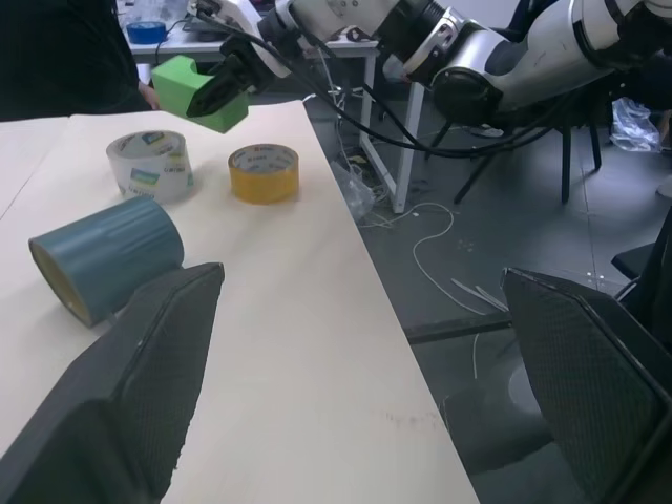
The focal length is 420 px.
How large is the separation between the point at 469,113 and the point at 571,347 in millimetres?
361

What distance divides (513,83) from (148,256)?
1.173 feet

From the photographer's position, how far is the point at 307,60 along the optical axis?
1.444 ft

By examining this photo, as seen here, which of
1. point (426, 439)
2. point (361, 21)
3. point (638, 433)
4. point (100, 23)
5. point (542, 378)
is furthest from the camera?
point (100, 23)

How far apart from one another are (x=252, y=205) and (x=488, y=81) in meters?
0.295

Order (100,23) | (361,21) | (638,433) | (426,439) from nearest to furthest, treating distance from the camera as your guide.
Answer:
(638,433) < (426,439) < (361,21) < (100,23)

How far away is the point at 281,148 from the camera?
1.767 feet

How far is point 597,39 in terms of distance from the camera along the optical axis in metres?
0.301

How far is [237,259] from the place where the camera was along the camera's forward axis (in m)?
0.434

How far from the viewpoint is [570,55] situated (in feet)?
1.052

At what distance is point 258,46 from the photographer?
415 mm

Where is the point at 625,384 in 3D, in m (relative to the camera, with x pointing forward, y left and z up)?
(0.062, -0.044, -0.020)

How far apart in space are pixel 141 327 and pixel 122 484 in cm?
2.3

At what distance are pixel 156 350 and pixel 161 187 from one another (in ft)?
1.610

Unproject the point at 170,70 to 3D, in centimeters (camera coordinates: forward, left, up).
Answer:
(50.6, 20.4, 22.6)

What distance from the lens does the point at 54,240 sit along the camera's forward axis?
0.328 meters

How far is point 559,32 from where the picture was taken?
0.319 m

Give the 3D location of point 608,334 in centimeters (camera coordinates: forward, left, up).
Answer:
(6.7, -4.5, -1.3)

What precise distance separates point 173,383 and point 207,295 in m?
0.023

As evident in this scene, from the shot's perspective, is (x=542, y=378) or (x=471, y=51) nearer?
(x=542, y=378)

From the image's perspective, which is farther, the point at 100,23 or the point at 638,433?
the point at 100,23

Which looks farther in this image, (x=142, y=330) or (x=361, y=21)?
(x=361, y=21)

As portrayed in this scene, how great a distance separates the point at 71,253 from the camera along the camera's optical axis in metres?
0.327
